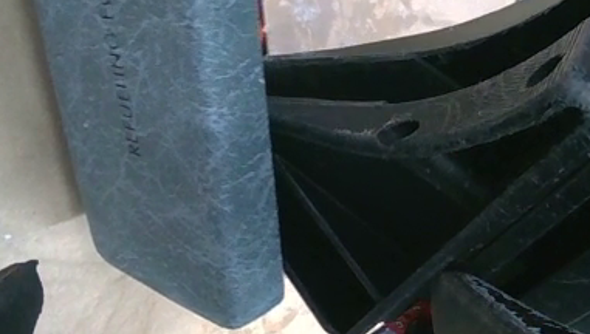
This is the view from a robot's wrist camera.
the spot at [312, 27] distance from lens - 29.0 centimeters
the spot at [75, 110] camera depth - 17.4 centimeters
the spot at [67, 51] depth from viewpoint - 16.6 centimeters
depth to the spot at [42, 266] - 21.1 centimeters
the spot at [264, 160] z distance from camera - 15.3 centimeters
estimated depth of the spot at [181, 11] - 13.2 centimeters
